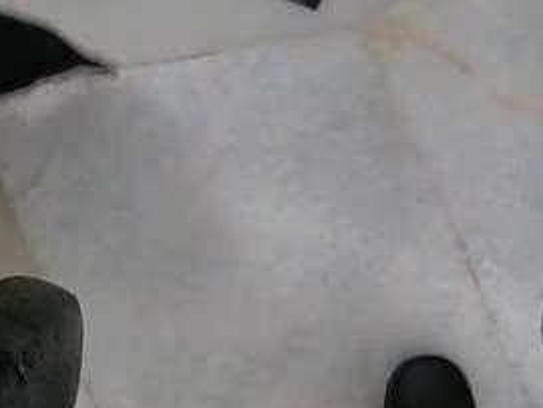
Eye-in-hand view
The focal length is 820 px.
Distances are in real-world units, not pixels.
Operator: how far apart the spot at column 336, row 272 and the spot at column 141, row 290
Robot: approx. 6.1 inches
Operator: Please tell me the depth of the spot at column 296, row 149 as seen from the camera.
Robot: approx. 25.6 inches
Operator: How far back from the lens is the spot at column 153, row 195?
Robot: approx. 25.9 inches
Operator: camera to the spot at column 141, row 290 distance pls
Robot: approx. 25.7 inches
Operator: distance the spot at column 81, row 183 and the spot at column 296, row 149
Robot: approx. 6.9 inches
